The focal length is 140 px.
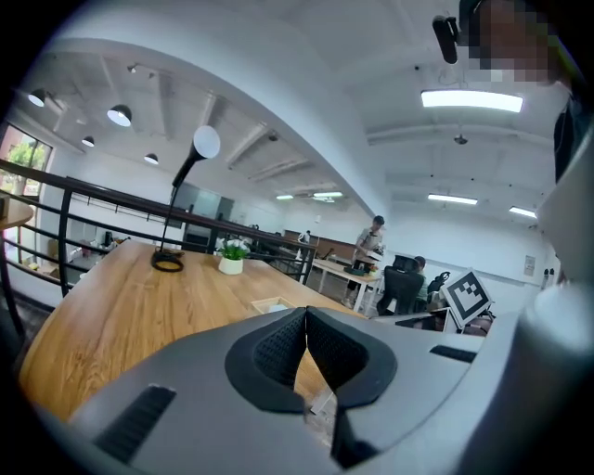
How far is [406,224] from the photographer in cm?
399.2

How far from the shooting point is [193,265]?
609mm

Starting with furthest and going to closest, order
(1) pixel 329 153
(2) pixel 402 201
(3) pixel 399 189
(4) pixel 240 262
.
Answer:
(2) pixel 402 201 > (3) pixel 399 189 > (1) pixel 329 153 > (4) pixel 240 262

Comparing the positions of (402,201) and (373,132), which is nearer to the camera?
(373,132)

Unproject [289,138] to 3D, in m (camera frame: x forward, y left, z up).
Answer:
(1.488, 0.143, 1.199)

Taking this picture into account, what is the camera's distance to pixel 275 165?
4.919 m

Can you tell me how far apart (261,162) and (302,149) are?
405.7cm

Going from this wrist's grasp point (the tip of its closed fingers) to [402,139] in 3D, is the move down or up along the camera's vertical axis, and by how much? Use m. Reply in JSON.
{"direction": "up", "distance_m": 1.969}

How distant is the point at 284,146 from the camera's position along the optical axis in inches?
144.65

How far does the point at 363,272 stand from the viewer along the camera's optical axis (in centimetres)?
200.7

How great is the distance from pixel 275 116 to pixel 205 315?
168.7 centimetres

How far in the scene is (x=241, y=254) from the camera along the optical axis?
2.418ft

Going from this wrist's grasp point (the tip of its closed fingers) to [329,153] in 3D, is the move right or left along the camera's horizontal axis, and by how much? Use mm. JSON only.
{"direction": "right", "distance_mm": 401}

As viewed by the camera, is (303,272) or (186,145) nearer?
(303,272)

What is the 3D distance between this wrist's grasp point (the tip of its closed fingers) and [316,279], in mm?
4306

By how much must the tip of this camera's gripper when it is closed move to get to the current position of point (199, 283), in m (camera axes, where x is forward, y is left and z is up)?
(0.364, 0.412, -0.127)

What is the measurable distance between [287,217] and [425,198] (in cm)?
562.2

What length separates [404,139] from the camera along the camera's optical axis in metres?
2.030

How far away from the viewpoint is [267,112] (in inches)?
44.17

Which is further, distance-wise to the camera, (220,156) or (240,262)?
(220,156)

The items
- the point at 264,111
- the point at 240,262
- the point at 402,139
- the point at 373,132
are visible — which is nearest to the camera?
the point at 240,262

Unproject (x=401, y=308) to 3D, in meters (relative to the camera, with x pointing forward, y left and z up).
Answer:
(1.341, -1.170, -0.823)

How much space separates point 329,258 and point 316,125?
13.610 feet

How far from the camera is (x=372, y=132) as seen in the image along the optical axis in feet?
7.623

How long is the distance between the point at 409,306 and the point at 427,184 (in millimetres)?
3591

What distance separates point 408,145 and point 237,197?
6480mm

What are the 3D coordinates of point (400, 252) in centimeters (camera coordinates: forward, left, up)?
(399.4, -320.7, -47.5)
